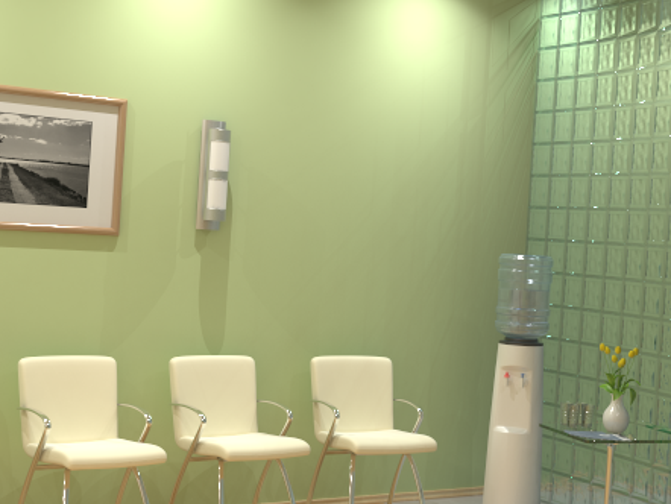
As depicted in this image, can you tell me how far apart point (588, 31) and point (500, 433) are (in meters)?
2.49

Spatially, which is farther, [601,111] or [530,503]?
[601,111]

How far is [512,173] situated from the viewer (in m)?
8.34

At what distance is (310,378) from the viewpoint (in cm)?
767

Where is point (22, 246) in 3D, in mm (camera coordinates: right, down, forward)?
(-1517, -27, 6834)

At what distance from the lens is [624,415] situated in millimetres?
6870

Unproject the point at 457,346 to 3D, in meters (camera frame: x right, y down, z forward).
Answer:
(0.74, 0.58, 8.18)

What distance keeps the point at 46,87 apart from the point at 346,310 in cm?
208

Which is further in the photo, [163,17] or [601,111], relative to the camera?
[601,111]

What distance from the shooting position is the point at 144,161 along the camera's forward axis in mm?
7130

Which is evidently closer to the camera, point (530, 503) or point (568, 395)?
point (530, 503)

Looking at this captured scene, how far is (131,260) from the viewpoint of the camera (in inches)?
280

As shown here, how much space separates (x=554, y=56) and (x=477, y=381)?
2067 millimetres

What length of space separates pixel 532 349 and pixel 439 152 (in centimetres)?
143

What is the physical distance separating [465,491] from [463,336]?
3.12 ft

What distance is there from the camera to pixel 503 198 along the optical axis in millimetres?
8311

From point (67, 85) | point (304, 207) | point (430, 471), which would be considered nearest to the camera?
point (67, 85)

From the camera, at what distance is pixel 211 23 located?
7281 millimetres

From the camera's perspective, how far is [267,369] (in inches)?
297

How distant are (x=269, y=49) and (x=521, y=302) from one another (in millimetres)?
1955

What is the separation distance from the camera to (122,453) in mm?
6381

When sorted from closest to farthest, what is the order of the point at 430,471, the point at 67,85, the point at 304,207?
the point at 67,85 → the point at 304,207 → the point at 430,471

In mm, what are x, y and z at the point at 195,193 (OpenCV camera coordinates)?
(-733, -310, 7277)
